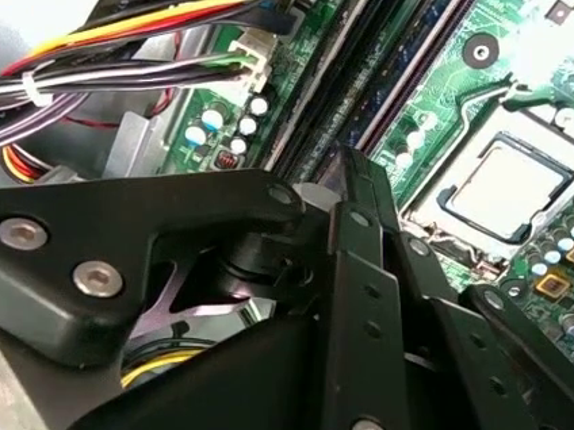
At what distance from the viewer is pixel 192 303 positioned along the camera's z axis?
0.110 meters

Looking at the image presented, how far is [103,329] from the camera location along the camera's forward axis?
0.234 feet

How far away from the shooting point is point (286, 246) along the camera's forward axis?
0.113 metres

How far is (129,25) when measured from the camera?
0.442 ft

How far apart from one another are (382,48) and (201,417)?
142mm

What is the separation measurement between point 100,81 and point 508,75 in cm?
12.9

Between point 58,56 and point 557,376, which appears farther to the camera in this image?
point 58,56

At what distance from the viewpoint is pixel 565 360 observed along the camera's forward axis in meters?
0.110

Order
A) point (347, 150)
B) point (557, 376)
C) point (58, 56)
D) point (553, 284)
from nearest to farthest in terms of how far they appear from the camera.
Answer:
point (557, 376)
point (58, 56)
point (347, 150)
point (553, 284)

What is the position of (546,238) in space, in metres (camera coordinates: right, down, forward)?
(0.102, 0.009, 0.206)

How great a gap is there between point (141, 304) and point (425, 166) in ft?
0.484

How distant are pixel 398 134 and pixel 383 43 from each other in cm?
3.5

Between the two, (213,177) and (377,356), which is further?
(213,177)

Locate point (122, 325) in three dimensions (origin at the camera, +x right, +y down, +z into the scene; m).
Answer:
(-0.022, 0.015, 0.073)

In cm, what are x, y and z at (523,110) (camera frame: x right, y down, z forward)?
(8.1, -3.6, 18.0)

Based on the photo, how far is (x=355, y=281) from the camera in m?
0.095

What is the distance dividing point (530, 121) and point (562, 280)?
0.072 meters

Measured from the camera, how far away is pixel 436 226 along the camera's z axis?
0.209 metres

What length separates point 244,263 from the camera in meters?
0.113

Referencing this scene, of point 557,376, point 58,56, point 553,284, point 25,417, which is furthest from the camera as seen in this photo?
point 553,284

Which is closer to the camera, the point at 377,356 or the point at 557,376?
the point at 377,356

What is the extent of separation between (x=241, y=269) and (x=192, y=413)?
0.050 m

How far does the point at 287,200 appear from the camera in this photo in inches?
4.65
